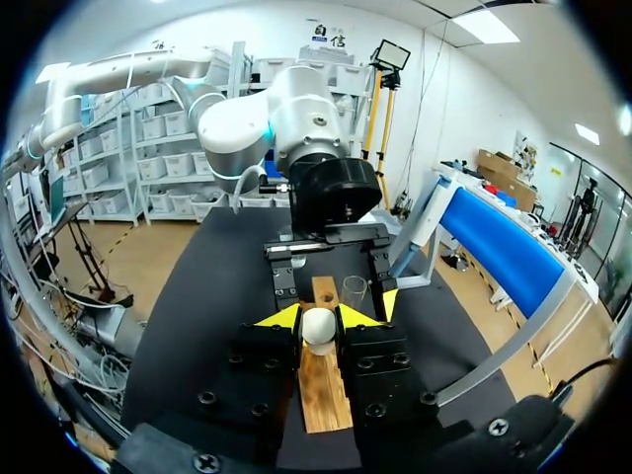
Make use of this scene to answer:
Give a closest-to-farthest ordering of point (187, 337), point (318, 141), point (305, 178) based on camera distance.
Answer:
1. point (305, 178)
2. point (318, 141)
3. point (187, 337)

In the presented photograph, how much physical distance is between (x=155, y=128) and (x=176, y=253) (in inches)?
49.67

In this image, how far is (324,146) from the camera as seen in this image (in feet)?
0.701

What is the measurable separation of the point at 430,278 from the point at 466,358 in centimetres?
22.3

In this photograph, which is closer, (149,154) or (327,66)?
(327,66)

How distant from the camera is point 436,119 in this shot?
2.136 metres

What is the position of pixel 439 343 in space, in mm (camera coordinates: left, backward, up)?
(-233, -315, -220)

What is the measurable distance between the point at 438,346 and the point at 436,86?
2904mm

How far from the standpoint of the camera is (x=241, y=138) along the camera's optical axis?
0.773 feet

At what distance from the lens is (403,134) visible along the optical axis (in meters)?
2.205

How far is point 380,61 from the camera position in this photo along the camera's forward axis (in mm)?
1161

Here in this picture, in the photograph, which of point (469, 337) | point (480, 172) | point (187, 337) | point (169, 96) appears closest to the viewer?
point (187, 337)

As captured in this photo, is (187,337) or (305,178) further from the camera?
(187,337)

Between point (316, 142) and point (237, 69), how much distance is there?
1756mm

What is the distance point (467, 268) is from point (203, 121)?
7.701ft

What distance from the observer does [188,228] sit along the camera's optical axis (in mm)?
1876

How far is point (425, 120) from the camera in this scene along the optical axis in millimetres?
2136

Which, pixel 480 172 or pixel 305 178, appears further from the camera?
pixel 480 172

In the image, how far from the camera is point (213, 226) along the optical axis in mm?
600

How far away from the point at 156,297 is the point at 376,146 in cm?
259.6

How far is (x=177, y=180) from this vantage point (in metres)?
1.660

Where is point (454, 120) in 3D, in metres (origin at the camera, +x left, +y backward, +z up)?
(-1.856, -2.145, 1.519)

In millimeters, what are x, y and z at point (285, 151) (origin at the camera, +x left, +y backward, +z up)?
(38, -217, 88)
